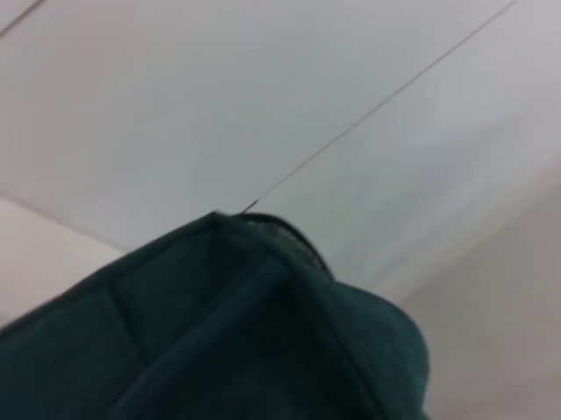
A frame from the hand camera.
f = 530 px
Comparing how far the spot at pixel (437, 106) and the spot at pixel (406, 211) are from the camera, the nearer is the spot at pixel (437, 106).
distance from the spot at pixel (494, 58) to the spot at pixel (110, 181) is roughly fifty-three centimetres
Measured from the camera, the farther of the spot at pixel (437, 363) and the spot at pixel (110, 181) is the spot at pixel (437, 363).
